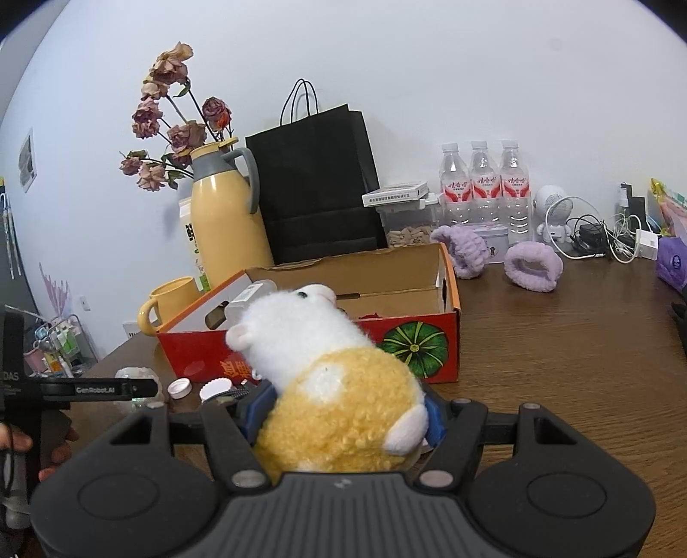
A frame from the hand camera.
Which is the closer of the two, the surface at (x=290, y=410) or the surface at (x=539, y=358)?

the surface at (x=290, y=410)

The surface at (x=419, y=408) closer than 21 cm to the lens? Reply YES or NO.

YES

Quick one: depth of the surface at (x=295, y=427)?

around 9.7 cm

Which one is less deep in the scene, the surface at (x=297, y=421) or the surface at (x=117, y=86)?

the surface at (x=297, y=421)

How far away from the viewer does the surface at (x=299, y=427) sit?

around 9.7 cm

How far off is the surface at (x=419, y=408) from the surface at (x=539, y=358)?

around 23.3 cm

